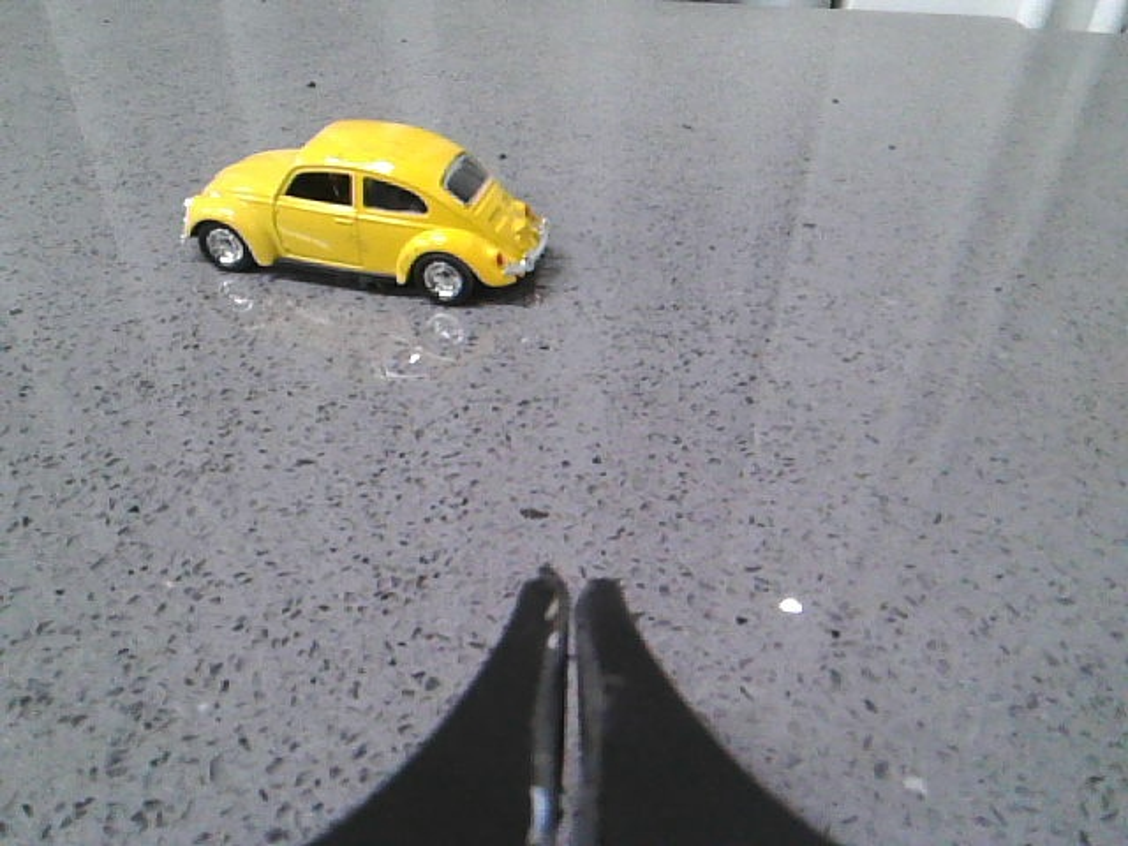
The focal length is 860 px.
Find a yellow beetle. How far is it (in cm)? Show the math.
Position in the image: (381, 198)
Edges: (210, 181), (546, 232)
Size in pixels = sqrt((546 - 210)^2 + (232 - 181)^2) = 340 px
Real size: about 10.3 cm
Depth = focal length * real size / size in pixels = 860 * 10.3 / 340 = 26.1 cm
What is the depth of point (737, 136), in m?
0.385
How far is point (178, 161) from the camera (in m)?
0.337
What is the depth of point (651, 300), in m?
0.267
